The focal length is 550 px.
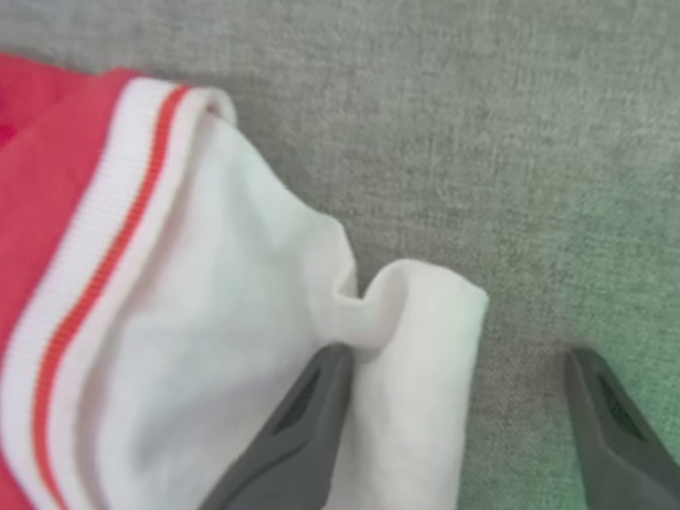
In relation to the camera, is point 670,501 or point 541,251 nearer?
point 670,501

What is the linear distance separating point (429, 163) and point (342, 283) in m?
0.024

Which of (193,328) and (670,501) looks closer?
(670,501)

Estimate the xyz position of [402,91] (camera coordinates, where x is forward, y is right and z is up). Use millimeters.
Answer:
(90, 10, 27)

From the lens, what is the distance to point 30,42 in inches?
4.25

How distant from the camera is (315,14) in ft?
0.306

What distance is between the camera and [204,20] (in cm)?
9.9

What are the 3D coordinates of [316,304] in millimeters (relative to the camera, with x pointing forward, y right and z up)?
(92, -4, -8)

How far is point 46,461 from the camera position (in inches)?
3.62

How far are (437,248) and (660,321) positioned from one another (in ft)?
0.127

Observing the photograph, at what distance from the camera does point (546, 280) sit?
0.280 ft

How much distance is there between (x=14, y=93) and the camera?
0.101 metres

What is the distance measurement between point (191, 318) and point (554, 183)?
0.060 meters

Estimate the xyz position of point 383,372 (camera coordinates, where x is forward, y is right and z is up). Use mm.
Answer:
(89, 7, -19)

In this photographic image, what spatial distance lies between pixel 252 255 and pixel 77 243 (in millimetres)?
24

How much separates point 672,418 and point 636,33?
0.063 meters

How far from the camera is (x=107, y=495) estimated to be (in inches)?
3.60

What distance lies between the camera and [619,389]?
0.075 m

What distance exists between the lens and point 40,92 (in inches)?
3.93

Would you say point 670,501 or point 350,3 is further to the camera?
point 350,3
